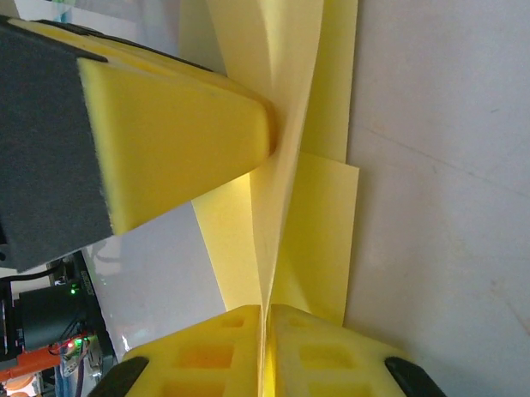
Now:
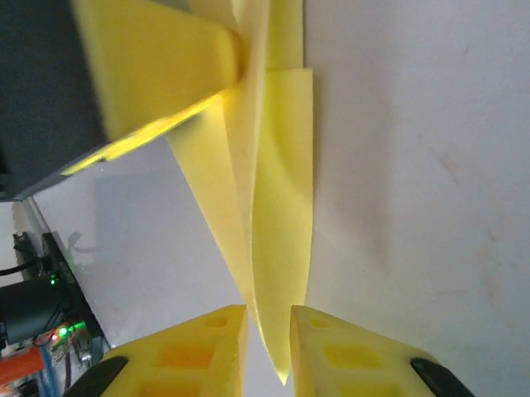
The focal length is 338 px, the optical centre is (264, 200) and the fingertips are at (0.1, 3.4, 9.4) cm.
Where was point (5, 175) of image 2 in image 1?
[5, 245]
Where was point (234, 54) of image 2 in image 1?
[267, 130]
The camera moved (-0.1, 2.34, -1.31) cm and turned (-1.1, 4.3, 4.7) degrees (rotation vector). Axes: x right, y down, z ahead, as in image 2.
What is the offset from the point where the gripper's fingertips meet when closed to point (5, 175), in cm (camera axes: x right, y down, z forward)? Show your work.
Match in image 1: (5, 245)
Lens distortion: small
Without the rotation = (5, 245) rotated by (1.1, -4.3, -4.7) degrees = (-32, 264)
Disparity in y = 264 - 175 = 89 px
Pixels from centre = 264 - 200 = 64 px
Depth = (focal length * move down - pixels from centre * move ahead) / disparity = (338 * 2.34 - 64 * (-1.31)) / 89 = (790.92 - (-83.84)) / 89 = 874.76 / 89 = 9.8 cm
Right of the camera = (x - centre x) * depth / focal length = (5 - 264) * 9.8 / 338 = -7.5 cm
Down from the camera = (y - centre y) * depth / focal length = (175 - 200) * 9.8 / 338 = -0.7 cm
From the fingertips = (right, down, depth) - fingertips = (-7.5, -0.7, 9.8) - (0.1, 3.4, 9.4) = (-7.6, -4.1, 0.4) cm
Between the fingers? no
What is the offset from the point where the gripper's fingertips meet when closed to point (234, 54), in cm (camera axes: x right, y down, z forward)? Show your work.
Match in image 1: (267, 130)
Lens distortion: small
Without the rotation = (267, 130) rotated by (1.1, -4.3, -4.7) degrees = (236, 124)
Disparity in y = 124 - 54 = 70 px
Pixels from centre = 124 - 200 = -76 px
Depth = (focal length * move down - pixels from centre * move ahead) / disparity = (338 * 2.34 - (-76) * (-1.31)) / 70 = (790.92 - 99.56) / 70 = 691.36 / 70 = 9.9 cm
Right of the camera = (x - centre x) * depth / focal length = (234 - 264) * 9.9 / 338 = -0.9 cm
Down from the camera = (y - centre y) * depth / focal length = (54 - 200) * 9.9 / 338 = -4.3 cm
From the fingertips = (right, down, depth) - fingertips = (-0.9, -4.3, 9.9) - (0.1, 3.4, 9.4) = (-1.0, -7.7, 0.5) cm
Between the fingers? no
